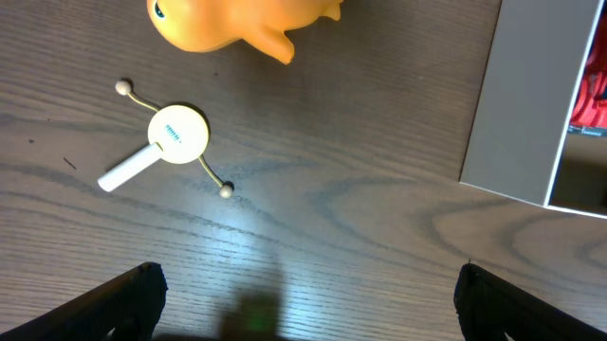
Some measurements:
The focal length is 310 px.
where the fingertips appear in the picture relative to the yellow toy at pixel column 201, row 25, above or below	below
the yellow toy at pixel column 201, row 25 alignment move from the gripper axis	0.071 meters left / 0.070 meters up
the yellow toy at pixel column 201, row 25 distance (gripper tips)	0.190 meters
